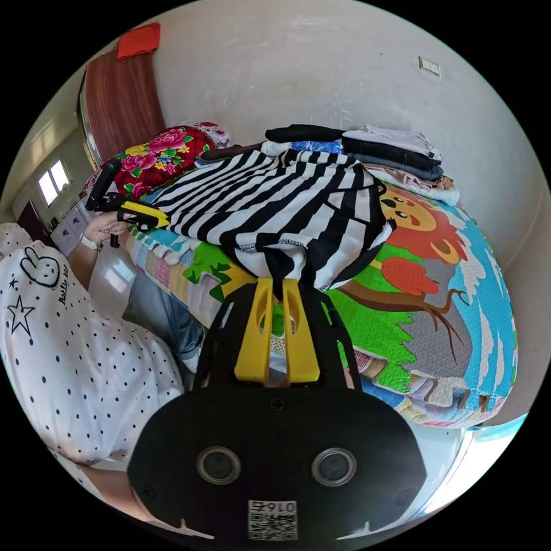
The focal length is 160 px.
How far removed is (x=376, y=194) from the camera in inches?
14.61

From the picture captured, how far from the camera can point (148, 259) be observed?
383mm

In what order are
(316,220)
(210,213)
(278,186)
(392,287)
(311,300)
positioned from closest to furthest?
(311,300), (392,287), (316,220), (210,213), (278,186)

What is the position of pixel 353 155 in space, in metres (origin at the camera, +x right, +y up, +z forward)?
(0.316, 0.511, 0.508)

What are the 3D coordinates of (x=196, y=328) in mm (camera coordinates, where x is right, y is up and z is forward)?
(-388, -234, 697)

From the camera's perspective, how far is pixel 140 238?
40.5cm

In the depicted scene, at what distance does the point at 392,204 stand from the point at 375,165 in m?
0.283

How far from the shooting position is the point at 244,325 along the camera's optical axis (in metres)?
0.079

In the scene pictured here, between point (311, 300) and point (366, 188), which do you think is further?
point (366, 188)

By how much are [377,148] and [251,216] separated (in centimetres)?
57.2

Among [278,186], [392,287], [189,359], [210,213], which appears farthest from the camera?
[189,359]

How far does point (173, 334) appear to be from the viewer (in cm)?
50.3

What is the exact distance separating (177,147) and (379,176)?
1.175 meters

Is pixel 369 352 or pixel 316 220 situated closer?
pixel 369 352

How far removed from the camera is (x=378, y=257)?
239 mm

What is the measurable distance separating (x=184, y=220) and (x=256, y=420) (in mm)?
440

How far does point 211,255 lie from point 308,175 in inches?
17.20

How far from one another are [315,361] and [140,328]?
0.509 meters

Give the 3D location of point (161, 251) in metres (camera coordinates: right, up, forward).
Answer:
(-0.286, 0.070, 0.335)

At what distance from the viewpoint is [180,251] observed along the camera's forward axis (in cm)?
31.0

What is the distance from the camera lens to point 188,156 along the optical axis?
0.761 meters

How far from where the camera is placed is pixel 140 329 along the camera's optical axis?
0.342 meters

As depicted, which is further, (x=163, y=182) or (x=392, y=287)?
(x=163, y=182)
